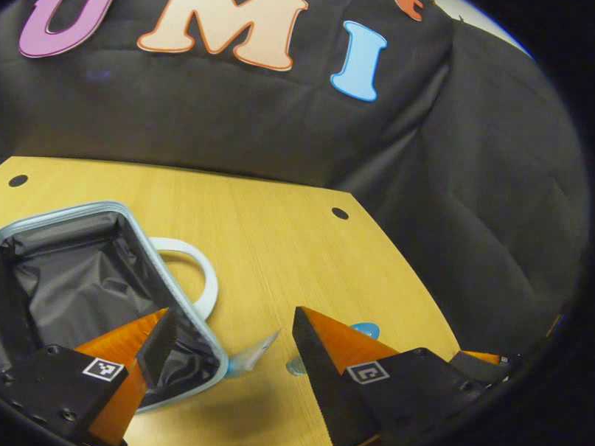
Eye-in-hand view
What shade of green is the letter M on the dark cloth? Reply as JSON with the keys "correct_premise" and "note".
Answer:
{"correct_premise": false, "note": "The letter M is not green; it is a pale orange or peach colour."}
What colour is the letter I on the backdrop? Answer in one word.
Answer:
Blue
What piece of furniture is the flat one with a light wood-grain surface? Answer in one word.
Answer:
Table
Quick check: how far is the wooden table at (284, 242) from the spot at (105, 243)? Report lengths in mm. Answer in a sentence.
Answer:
A string stretched from the wooden table at (284, 242) to the spot at (105, 243) would measure 329 mm.
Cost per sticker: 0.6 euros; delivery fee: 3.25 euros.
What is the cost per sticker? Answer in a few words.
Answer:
0.6 euros
